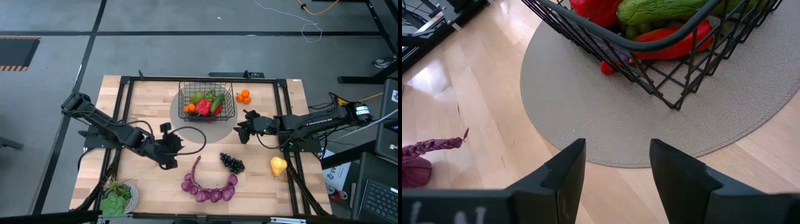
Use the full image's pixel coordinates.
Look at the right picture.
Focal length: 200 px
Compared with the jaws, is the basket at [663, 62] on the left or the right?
Right.
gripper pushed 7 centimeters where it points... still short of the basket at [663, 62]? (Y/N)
Y.
